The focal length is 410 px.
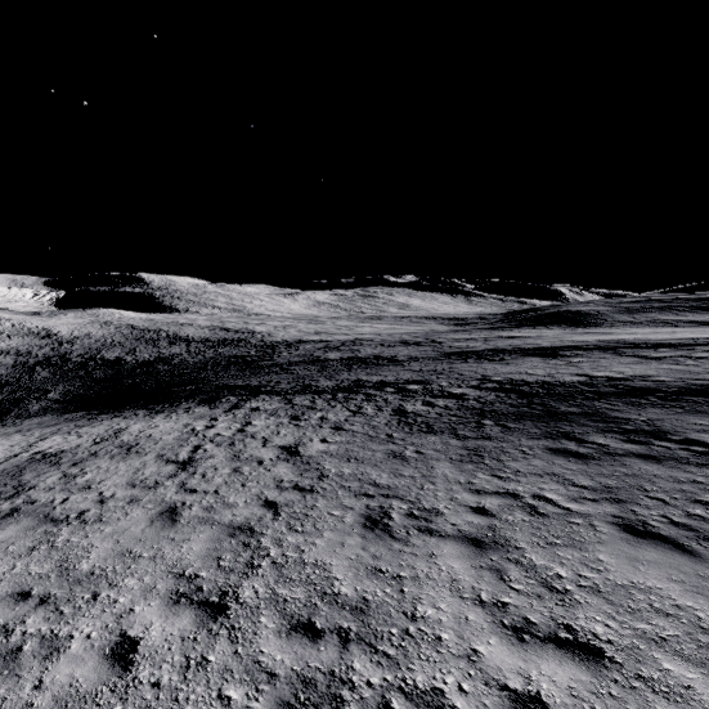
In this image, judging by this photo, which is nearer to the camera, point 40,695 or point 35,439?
point 40,695

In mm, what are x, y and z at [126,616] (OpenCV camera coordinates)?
(-2835, 3259, 5043)

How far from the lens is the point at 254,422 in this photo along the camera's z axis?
1800 cm

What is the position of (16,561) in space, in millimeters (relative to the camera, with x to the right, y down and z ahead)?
(-5542, 3396, 6526)

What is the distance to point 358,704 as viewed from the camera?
3772mm

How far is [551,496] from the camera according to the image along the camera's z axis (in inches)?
324

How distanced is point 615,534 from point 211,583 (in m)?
6.10

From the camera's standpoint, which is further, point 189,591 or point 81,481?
point 81,481

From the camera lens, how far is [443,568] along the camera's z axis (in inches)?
234

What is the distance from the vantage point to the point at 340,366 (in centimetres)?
4000

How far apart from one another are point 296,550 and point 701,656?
4884 millimetres

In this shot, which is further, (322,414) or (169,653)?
(322,414)

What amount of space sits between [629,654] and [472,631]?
147 centimetres

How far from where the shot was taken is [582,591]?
17.5 ft

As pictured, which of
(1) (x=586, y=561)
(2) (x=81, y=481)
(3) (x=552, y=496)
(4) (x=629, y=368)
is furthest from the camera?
(4) (x=629, y=368)

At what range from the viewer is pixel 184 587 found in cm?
566

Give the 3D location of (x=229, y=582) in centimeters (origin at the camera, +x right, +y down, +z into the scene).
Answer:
(-176, 319, 576)

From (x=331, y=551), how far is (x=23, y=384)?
223 ft

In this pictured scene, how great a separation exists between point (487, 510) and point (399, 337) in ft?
203

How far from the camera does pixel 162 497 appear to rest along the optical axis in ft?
30.4

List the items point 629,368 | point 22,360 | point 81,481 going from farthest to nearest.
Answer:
point 22,360 → point 629,368 → point 81,481

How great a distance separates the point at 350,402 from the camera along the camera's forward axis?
21.2 metres

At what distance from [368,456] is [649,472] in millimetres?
6353
